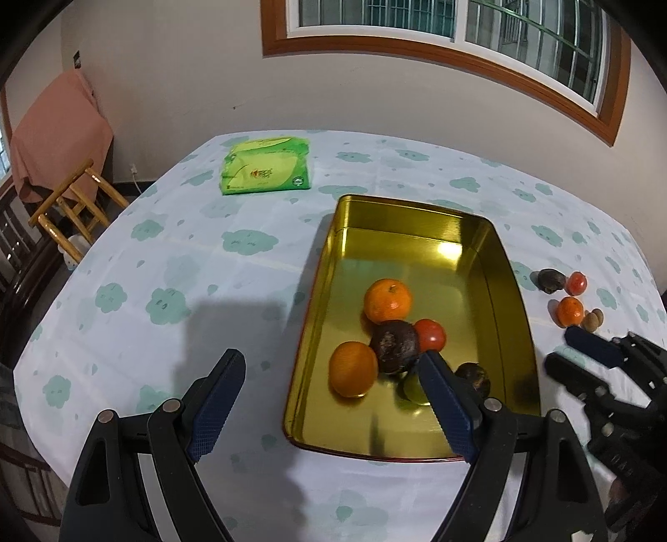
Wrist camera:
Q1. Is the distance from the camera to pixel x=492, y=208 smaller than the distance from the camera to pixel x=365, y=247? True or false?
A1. False

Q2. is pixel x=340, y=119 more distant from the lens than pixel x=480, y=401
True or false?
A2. True

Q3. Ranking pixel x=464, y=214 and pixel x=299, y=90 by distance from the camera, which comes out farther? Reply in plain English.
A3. Pixel x=299, y=90 is further away.

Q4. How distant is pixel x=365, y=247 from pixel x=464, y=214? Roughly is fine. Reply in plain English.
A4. Best guess: 118mm.

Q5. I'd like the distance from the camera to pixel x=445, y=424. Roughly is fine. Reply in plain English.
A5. Depth: 77mm.

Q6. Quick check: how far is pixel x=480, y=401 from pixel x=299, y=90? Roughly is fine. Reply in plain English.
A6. roughly 1145mm

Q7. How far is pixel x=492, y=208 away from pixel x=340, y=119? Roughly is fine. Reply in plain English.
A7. Somewhere around 811mm.

